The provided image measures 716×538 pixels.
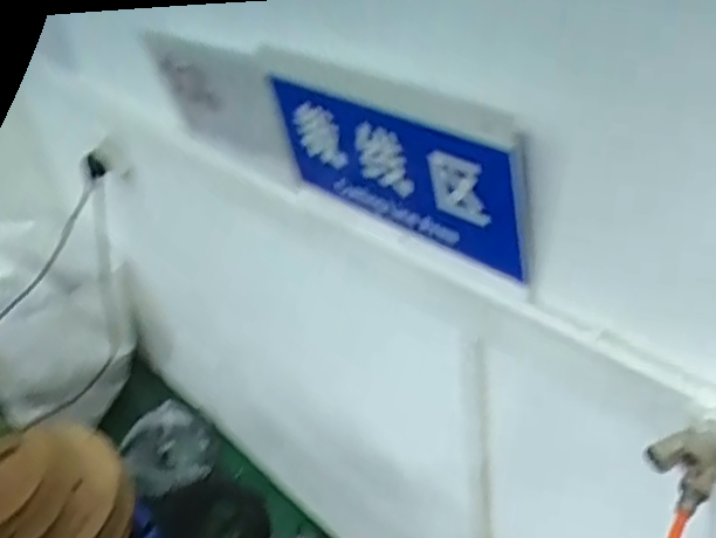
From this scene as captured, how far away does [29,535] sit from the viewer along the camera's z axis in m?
1.561

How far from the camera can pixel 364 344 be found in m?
1.136

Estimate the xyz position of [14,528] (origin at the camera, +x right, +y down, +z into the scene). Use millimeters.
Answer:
(-709, 535, 1549)

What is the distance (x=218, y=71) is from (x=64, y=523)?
960 millimetres

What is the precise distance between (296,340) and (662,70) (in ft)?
3.192

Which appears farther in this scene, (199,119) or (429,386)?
(199,119)

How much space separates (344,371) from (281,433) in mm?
371

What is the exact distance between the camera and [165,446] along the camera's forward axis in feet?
6.742

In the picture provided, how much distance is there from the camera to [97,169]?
1568 millimetres

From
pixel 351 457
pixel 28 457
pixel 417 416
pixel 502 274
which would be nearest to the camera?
pixel 502 274

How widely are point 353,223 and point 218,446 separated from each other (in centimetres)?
108.2

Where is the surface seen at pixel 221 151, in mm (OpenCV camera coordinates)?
(-213, -184, 1172)

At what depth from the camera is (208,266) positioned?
1444mm

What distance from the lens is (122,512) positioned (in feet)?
5.230

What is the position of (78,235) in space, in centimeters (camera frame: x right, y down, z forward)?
(-64.7, -7.7, 173.8)

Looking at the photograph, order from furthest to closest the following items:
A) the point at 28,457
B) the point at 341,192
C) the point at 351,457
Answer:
the point at 28,457 → the point at 351,457 → the point at 341,192

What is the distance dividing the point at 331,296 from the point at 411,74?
1.270ft

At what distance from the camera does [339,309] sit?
114.5 centimetres

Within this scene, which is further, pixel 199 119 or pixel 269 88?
pixel 199 119

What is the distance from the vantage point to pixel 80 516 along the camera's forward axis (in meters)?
1.497

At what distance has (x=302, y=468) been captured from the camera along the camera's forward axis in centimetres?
153.0

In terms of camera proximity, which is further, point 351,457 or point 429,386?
point 351,457

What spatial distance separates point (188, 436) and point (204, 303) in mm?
631
